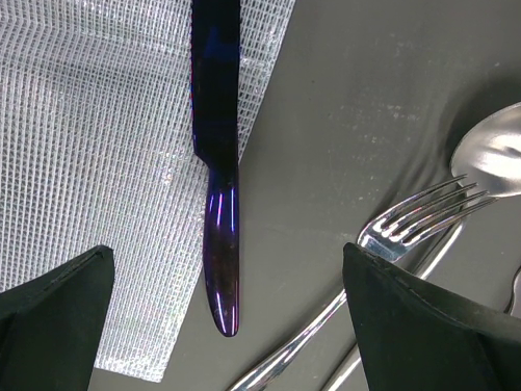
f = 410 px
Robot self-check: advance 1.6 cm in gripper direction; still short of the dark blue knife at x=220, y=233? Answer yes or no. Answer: Yes.
